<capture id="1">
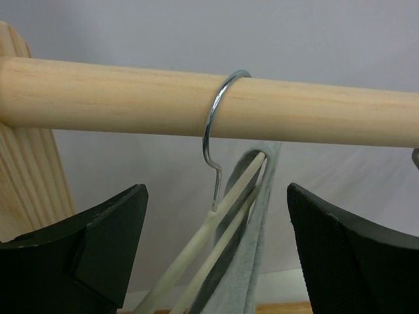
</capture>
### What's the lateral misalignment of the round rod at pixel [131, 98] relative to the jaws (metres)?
left by 0.033

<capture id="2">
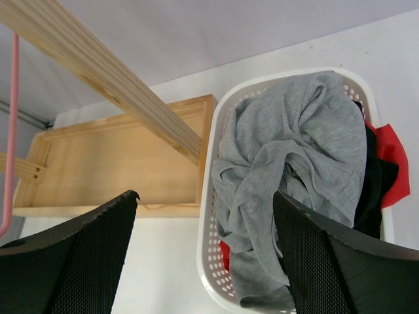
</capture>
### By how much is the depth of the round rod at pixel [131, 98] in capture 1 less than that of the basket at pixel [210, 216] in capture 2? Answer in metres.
0.295

